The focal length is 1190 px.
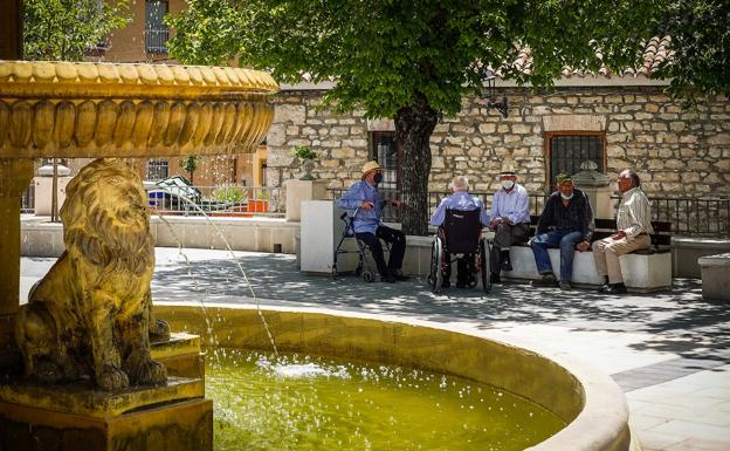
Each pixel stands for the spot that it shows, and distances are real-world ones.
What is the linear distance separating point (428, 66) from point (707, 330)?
7385mm

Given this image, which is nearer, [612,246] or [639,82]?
[612,246]

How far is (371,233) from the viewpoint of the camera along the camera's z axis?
1590 centimetres

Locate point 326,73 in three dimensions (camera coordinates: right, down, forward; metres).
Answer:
(-0.58, -2.31, 17.98)

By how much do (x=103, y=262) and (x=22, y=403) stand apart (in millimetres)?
793

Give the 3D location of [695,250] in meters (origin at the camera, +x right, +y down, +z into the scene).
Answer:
(4.59, 0.34, 16.45)

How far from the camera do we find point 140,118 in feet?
15.6

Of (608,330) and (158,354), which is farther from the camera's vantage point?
(608,330)

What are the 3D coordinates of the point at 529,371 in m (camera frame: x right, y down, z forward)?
(0.97, 0.86, 7.00)

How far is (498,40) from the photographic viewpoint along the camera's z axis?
1697 centimetres

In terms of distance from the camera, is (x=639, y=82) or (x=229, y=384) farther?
(x=639, y=82)

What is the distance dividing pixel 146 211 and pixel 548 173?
1839 centimetres

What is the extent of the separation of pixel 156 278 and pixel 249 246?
469cm

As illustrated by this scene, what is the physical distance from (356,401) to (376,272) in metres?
9.30

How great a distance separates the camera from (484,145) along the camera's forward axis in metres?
23.6

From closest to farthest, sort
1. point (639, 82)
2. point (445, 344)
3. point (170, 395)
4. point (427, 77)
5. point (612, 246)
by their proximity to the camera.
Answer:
point (170, 395), point (445, 344), point (612, 246), point (427, 77), point (639, 82)

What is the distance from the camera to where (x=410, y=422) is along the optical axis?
6.88 m

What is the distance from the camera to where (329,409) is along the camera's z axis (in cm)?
719

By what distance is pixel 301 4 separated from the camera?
17.2 meters

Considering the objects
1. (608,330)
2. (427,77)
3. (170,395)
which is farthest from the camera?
(427,77)

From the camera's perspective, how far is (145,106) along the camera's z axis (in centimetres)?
477

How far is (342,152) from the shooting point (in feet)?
81.7

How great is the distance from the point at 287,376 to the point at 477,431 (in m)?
1.82
